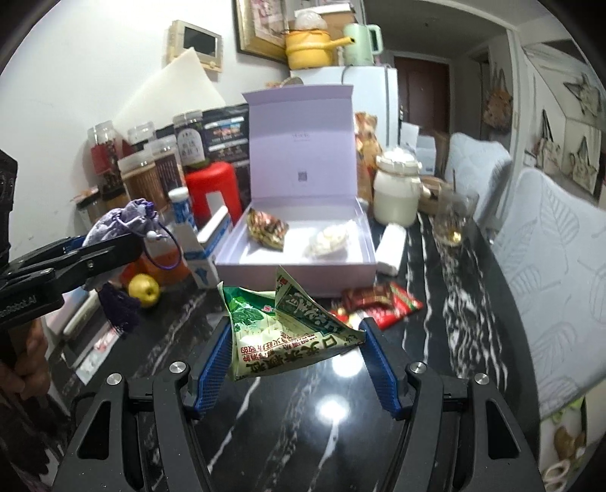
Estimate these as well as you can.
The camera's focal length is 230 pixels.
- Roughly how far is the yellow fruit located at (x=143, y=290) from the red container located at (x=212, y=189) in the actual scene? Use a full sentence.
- A straight line from the yellow fruit located at (x=143, y=290) to the red container located at (x=212, y=189) would be 20.9 cm long.
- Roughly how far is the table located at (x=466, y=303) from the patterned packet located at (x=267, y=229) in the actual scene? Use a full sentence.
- A straight line from the table located at (x=466, y=303) to the patterned packet located at (x=267, y=229) would be 35.5 cm long.
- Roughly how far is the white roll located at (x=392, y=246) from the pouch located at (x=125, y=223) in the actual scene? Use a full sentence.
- A straight line from the white roll located at (x=392, y=246) to the pouch located at (x=125, y=223) would be 37.4 cm long.
